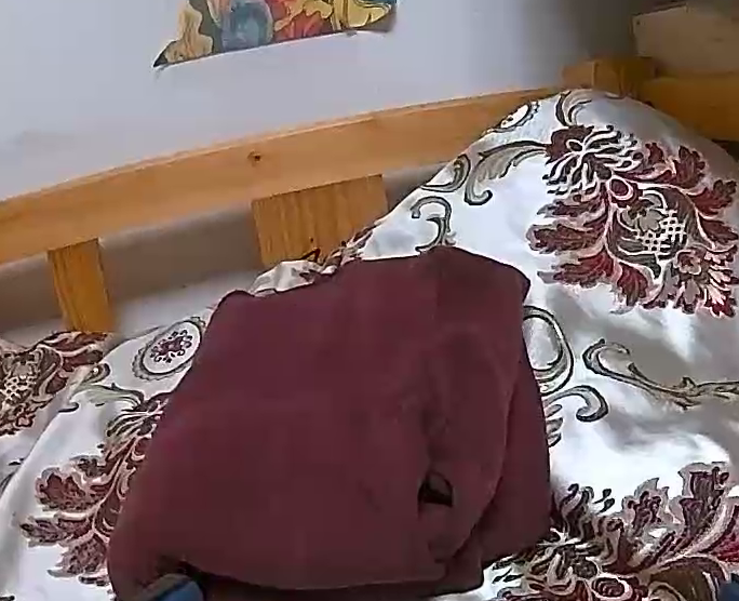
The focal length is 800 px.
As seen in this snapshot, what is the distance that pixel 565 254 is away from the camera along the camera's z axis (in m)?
0.509

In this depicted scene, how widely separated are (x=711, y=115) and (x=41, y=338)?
24.47 inches

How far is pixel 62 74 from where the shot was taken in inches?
28.21

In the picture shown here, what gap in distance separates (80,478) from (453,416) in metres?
0.243

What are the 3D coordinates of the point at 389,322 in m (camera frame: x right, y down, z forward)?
(0.012, 0.014, 0.500)

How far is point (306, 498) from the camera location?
0.399 meters

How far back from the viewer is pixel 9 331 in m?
0.704

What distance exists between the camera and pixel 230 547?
0.363 meters

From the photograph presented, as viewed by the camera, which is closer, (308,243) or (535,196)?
(535,196)

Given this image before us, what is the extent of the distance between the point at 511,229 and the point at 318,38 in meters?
0.327

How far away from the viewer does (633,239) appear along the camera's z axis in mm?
508

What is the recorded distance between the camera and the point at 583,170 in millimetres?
558

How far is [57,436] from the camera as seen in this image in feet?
1.724

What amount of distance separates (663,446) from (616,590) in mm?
85

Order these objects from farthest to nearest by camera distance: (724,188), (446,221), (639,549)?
(446,221)
(724,188)
(639,549)

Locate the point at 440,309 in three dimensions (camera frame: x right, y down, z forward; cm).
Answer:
(4.3, 0.5, 48.7)

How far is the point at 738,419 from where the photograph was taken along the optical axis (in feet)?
1.197

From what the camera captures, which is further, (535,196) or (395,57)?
(395,57)

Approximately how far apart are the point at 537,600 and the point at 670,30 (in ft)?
1.903

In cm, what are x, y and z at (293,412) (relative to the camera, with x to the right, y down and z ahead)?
(-4.5, 6.5, 47.2)

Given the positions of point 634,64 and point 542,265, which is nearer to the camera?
point 542,265

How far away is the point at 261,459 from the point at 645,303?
0.248 meters

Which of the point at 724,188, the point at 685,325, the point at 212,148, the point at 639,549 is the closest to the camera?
the point at 639,549
